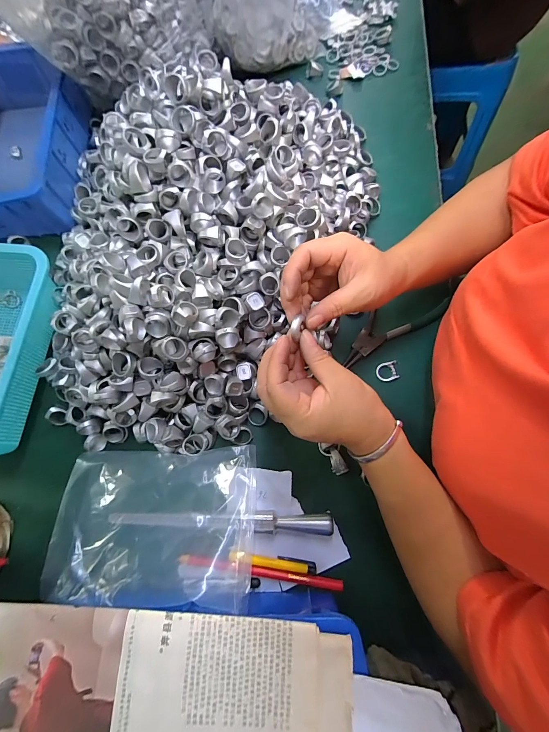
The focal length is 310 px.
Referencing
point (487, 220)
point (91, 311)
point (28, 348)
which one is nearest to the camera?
point (487, 220)

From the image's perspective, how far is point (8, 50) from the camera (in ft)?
1.496

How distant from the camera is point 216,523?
0.315 m

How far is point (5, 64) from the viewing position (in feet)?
1.544

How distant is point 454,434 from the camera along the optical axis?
0.844 feet

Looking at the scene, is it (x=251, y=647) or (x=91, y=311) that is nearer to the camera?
(x=251, y=647)

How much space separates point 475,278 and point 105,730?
0.433 metres

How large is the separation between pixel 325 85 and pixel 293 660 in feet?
2.346

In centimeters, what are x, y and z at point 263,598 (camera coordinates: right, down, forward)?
(-1.1, 22.9, 30.2)

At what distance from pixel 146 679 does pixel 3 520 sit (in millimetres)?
250

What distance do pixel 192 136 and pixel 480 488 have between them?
1.432 ft

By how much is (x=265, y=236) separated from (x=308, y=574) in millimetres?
365

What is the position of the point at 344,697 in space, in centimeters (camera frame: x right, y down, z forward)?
(4.8, 22.7, 21.0)

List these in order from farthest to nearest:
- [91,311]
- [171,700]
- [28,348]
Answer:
[28,348] → [91,311] → [171,700]

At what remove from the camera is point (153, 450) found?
0.342 m

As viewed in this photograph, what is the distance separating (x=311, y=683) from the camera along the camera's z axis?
0.682 feet

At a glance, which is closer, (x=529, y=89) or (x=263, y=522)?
(x=263, y=522)

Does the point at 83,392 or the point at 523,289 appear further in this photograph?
the point at 83,392

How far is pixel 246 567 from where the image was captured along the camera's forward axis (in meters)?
0.308

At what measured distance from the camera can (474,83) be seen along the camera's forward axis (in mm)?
790

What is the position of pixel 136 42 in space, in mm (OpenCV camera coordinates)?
(-178, -415, 394)

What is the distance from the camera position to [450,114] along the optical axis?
3.756 feet

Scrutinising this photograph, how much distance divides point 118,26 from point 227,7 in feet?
0.619
